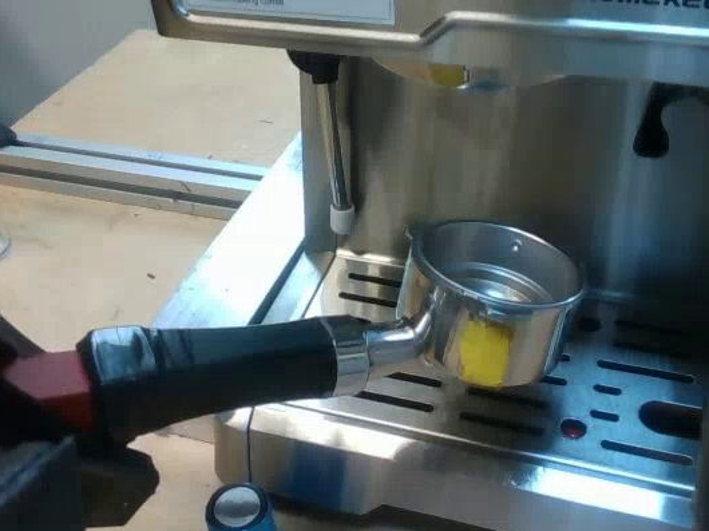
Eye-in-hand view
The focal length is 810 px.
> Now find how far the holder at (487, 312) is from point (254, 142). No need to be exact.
17 inches
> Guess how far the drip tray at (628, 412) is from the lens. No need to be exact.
14 inches
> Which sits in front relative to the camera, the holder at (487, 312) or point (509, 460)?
the holder at (487, 312)
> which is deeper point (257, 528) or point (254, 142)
point (254, 142)
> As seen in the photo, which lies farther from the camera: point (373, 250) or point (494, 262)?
point (373, 250)
